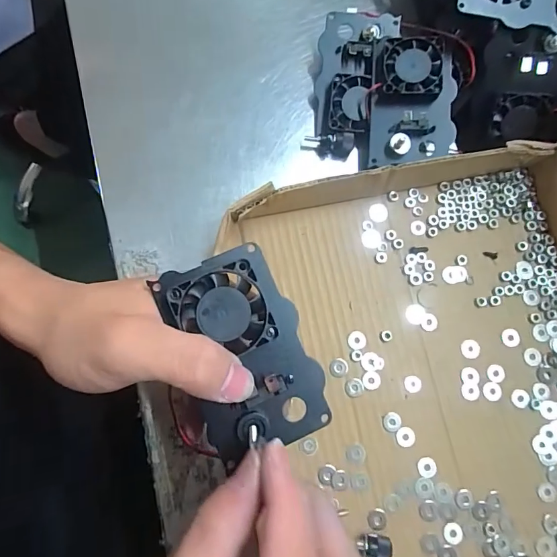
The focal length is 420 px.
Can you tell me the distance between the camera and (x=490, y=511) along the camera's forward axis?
0.873 feet

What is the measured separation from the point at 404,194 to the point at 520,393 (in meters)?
0.154

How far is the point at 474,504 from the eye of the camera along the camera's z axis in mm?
267

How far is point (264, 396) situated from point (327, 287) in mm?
118

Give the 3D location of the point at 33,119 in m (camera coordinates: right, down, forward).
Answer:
(-0.489, -0.317, 0.827)

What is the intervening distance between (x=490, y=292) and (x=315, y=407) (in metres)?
0.167

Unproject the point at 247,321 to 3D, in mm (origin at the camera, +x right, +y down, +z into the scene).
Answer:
(-14, 19, 188)

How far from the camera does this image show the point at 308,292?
28.6 centimetres

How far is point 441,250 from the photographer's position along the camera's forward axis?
29.3cm

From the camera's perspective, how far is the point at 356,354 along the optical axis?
27.9 cm

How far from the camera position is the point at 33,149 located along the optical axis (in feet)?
2.893

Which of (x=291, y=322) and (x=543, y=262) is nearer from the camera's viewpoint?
(x=291, y=322)

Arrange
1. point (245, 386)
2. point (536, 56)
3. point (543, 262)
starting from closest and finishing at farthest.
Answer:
point (245, 386), point (536, 56), point (543, 262)

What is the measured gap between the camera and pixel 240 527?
157mm

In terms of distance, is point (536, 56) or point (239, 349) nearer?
point (239, 349)

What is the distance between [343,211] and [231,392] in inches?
6.63

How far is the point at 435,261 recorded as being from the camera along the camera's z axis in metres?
0.292

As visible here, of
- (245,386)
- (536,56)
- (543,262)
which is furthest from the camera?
(543,262)

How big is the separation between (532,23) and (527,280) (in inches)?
6.43

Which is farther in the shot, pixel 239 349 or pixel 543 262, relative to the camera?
pixel 543 262

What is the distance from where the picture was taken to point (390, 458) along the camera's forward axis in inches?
10.66

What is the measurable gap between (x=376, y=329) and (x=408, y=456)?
82mm

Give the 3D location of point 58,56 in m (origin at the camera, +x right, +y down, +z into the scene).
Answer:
(-0.308, -0.311, 0.577)
